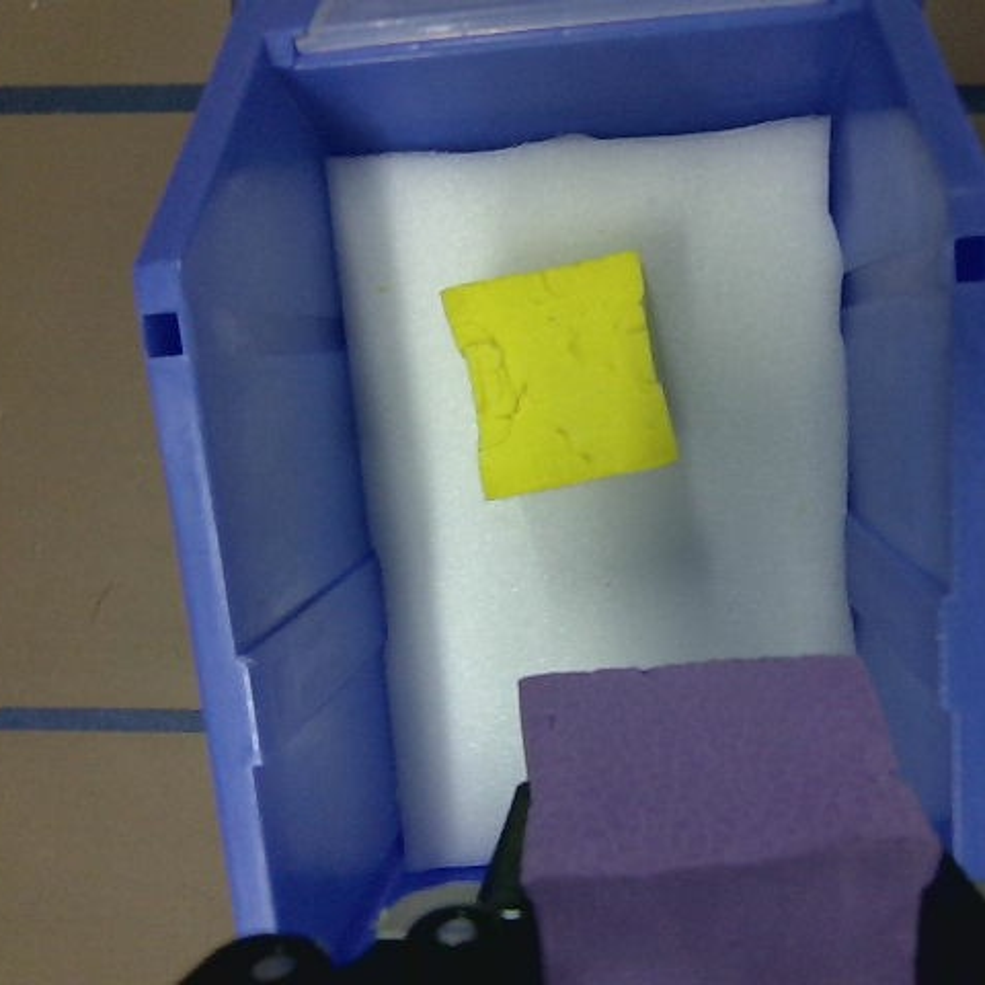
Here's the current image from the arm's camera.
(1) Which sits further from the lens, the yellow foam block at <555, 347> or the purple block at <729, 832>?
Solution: the yellow foam block
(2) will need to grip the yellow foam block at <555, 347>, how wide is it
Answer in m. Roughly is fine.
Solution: Approximately 0.05 m.
